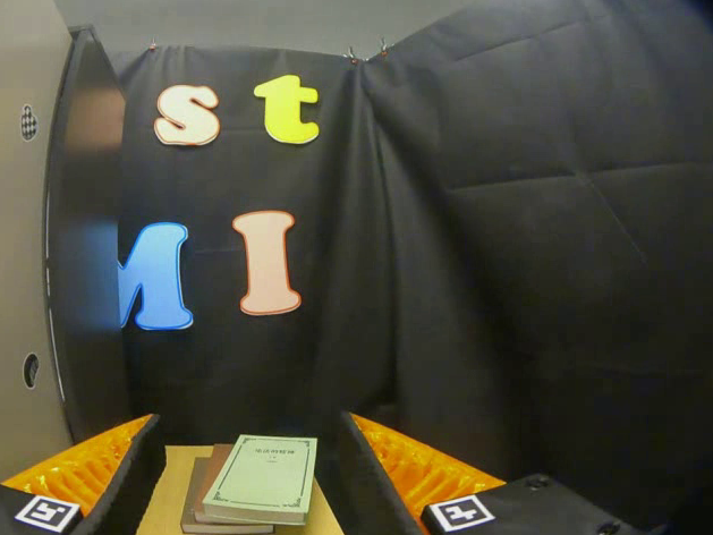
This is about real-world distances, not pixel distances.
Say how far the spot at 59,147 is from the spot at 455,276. 81.2 cm
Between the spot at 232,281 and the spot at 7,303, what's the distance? 66.9 cm
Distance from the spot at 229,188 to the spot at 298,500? 84.4 cm
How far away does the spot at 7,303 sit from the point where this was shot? 22.4 cm
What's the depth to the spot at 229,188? 90.4 cm
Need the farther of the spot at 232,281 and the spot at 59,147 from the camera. The spot at 232,281
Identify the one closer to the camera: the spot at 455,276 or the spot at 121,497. The spot at 121,497
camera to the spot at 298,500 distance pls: 48.3 cm
